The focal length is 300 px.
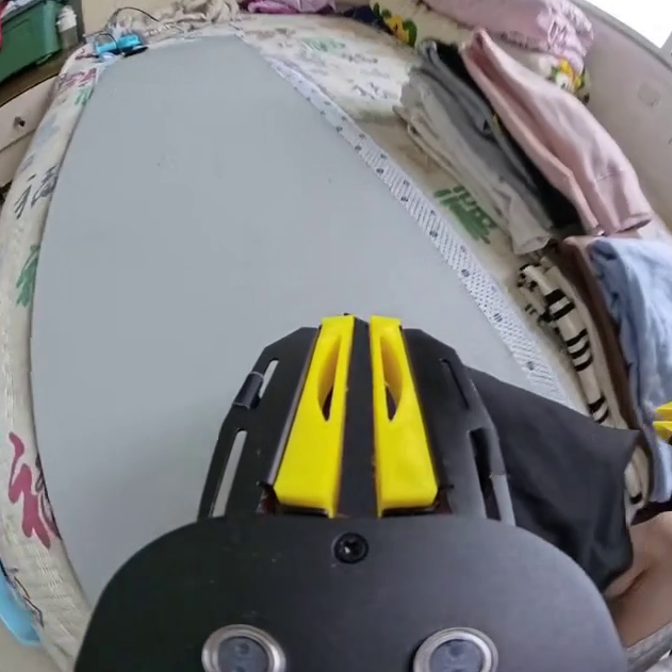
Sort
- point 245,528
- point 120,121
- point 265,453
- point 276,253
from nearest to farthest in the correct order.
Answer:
point 245,528 < point 265,453 < point 276,253 < point 120,121

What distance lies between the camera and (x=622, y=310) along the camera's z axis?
27.4 centimetres

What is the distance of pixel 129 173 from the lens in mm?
322

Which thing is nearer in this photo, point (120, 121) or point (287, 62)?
point (120, 121)

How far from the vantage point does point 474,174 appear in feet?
1.279

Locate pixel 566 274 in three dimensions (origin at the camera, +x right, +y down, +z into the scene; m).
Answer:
(0.304, -0.077, 0.316)

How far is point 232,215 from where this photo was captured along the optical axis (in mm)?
310

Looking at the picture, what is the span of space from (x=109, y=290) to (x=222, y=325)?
0.134m

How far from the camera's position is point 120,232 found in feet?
0.923

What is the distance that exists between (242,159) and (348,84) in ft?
1.286

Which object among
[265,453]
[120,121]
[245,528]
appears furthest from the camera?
[120,121]

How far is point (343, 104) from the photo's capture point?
464 mm

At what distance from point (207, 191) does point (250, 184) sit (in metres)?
0.055

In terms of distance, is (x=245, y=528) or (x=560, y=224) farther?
(x=560, y=224)

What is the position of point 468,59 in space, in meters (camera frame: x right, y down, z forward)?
(0.215, -0.462, 0.330)

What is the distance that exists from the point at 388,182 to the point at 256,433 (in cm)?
39.0

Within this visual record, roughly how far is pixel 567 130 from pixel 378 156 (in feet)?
0.990

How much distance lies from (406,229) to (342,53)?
0.777m

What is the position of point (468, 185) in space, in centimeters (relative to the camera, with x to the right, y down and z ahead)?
(20.7, -23.5, 40.2)

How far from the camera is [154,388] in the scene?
225 millimetres

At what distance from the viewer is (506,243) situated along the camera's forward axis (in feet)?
1.216

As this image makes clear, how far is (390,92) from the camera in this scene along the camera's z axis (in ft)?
1.743

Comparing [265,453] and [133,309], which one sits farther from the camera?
[133,309]
